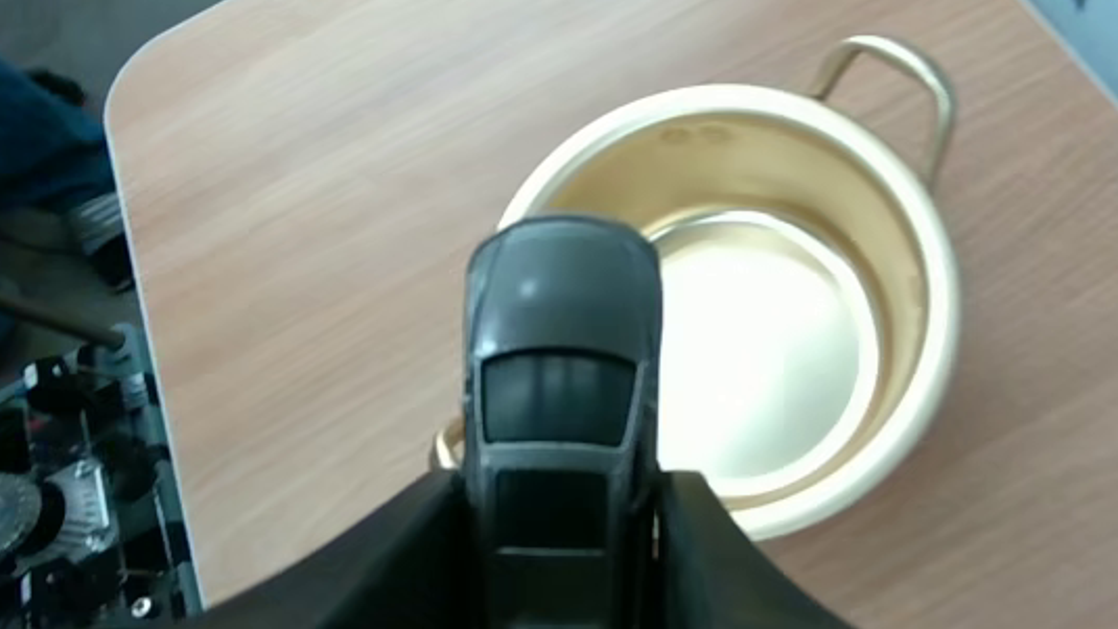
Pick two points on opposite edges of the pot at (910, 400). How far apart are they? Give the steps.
Actual size ≈ 15.3 cm
Edges: (682, 90), (916, 439)
Size in the image = √((916 - 682)² + (439 - 90)²) = 420 px
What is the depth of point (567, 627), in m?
0.104
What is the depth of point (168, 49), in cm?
47.2
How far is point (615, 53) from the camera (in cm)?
40.5
